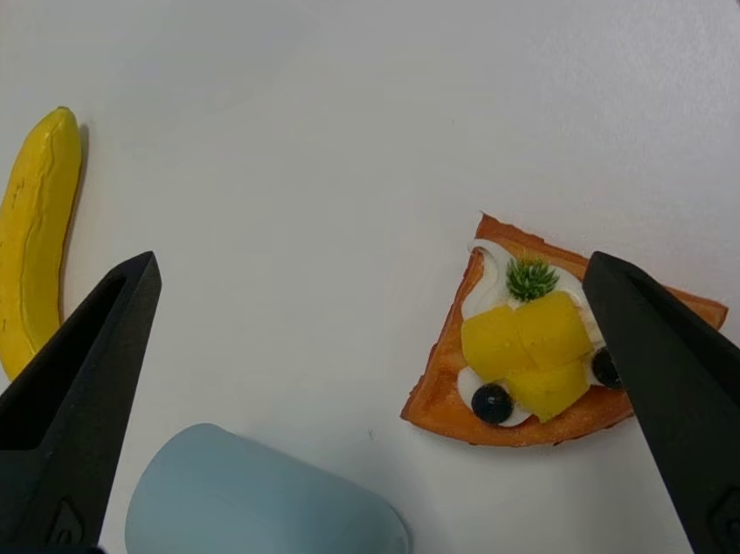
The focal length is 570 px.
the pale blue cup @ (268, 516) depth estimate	21 cm
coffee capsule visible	Nope
